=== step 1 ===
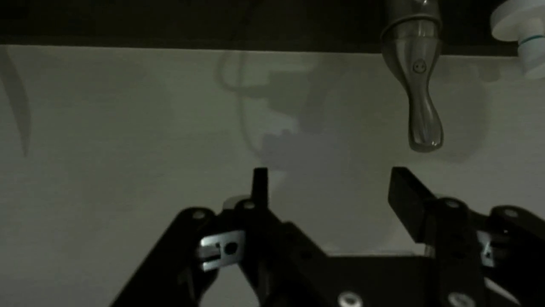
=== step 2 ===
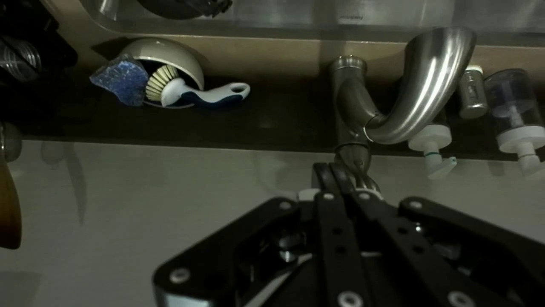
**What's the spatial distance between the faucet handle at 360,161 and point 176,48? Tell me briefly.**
31.2 cm

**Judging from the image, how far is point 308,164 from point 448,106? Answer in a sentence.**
My estimate is 23.5 cm.

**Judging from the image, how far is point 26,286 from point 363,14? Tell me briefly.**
65.6 cm

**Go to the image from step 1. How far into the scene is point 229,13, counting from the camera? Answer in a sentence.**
Point 229,13 sits about 37.4 cm away.

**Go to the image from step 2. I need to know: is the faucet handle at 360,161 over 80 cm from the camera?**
No.

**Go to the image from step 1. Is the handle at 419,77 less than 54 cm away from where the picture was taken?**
Yes.

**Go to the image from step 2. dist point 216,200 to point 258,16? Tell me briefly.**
Approximately 29.2 cm.

